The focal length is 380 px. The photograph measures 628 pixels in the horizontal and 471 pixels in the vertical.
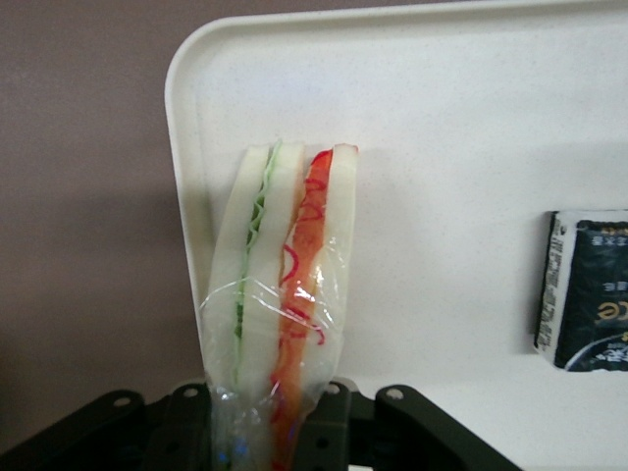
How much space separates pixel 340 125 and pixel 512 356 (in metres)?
0.155

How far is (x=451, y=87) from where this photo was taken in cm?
17.5

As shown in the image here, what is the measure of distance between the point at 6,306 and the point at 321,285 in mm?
208

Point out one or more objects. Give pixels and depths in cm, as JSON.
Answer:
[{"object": "sandwich", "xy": [280, 295], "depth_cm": 11.4}]

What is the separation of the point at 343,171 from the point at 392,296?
8.3 centimetres

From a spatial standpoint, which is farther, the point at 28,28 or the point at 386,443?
the point at 28,28

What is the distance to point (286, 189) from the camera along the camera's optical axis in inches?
5.53

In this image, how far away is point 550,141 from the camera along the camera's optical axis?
7.04 inches

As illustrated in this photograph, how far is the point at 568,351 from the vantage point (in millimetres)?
173

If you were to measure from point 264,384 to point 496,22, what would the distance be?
17.8cm

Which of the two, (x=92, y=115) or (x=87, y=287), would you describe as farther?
(x=87, y=287)

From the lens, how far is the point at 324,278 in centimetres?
12.0

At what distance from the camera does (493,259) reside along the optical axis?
195 millimetres

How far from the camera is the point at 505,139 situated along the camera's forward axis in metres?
0.180

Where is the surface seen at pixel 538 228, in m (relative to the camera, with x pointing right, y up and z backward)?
(0.110, 0.006, -0.189)

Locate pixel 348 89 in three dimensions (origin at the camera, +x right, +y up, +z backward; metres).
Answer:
(0.015, 0.071, -0.178)

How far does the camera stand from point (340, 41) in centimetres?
17.3

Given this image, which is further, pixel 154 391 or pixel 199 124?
pixel 154 391
